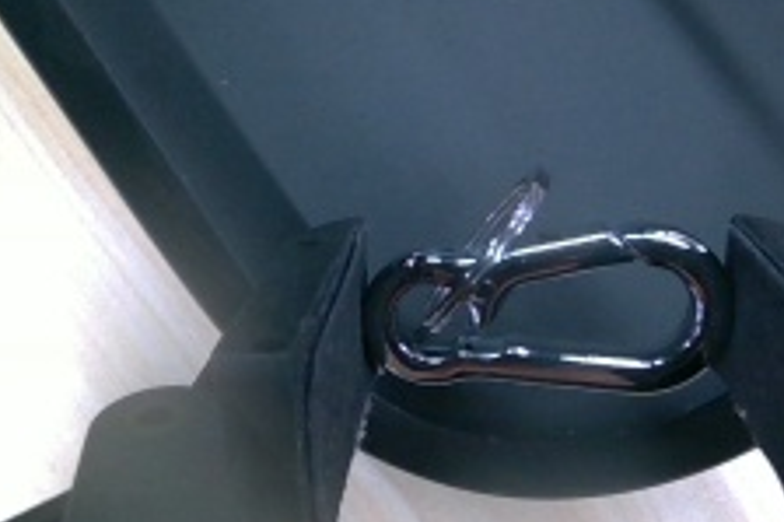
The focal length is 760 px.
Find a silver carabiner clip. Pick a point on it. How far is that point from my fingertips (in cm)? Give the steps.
Where the fingertips would meet: pixel (538, 275), depth ~ 11.2 cm
Silver carabiner clip: pixel (470, 275), depth ~ 9.7 cm
Ahead = object depth - fingertip depth = 9.7 - 11.2 = -1.5 cm
Right of the fingertips ~ -1.0 cm
Down from the fingertips ~ -0.1 cm
Total distance = sqrt(ahead**2 + right**2 + down**2) = sqrt((-1.5)**2 + (-1.0)**2 + (-0.1)**2) = 1.8 cm
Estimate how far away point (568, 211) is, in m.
0.166
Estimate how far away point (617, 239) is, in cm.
9.6
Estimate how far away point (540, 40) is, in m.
0.165
